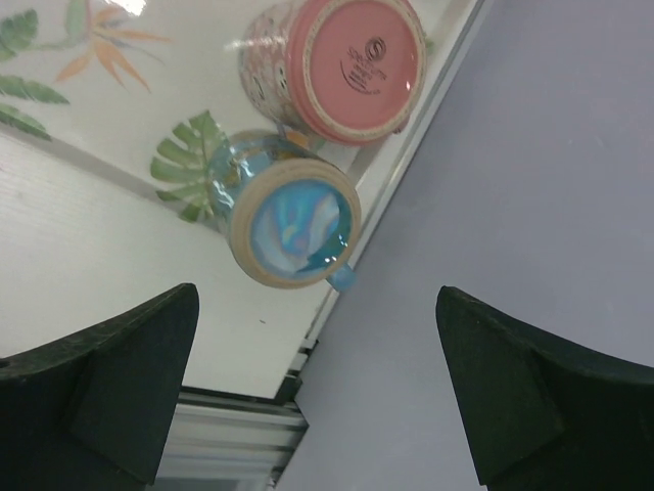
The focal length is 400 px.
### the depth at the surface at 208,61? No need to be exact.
288 mm

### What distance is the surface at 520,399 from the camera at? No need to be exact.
88 mm

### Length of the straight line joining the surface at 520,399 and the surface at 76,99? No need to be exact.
305 mm

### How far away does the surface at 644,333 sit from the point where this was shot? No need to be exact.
229 mm

